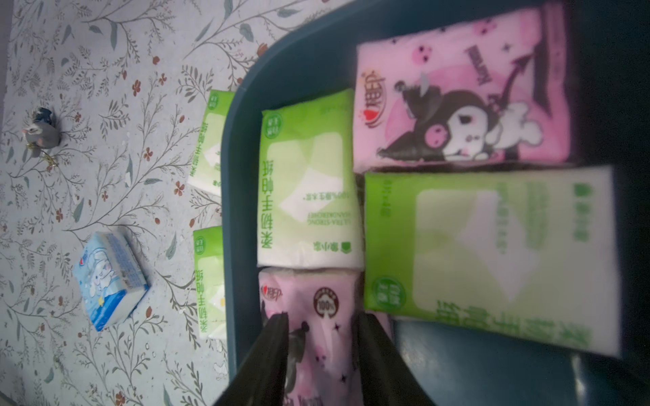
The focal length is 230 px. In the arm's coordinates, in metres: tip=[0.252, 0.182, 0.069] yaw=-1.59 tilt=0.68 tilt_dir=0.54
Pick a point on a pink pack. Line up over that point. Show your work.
Pink pack: pixel (299, 288)
Going straight down, the gripper lands at: (323, 328)
Error right in the picture ~ -0.008 m
Error up in the picture ~ 0.016 m
Picture right, in the arm's axes = (cos(yaw), sin(yaw)) = (cos(-1.59), sin(-1.59)) = (-0.019, -1.000)
Picture up, in the arm's axes = (-sin(yaw), cos(yaw)) = (1.000, -0.019)
Move = error right * picture right + error up * picture up = -0.008 * (-0.019, -1.000) + 0.016 * (1.000, -0.019) = (0.016, 0.008) m
New position = tip + move = (0.252, 0.182) + (0.016, 0.008) = (0.268, 0.190) m
Length of the move = sqrt(0.016**2 + 0.008**2) = 0.018 m
Lined up before the move (within 0.02 m)? 0.018 < 0.02, so yes
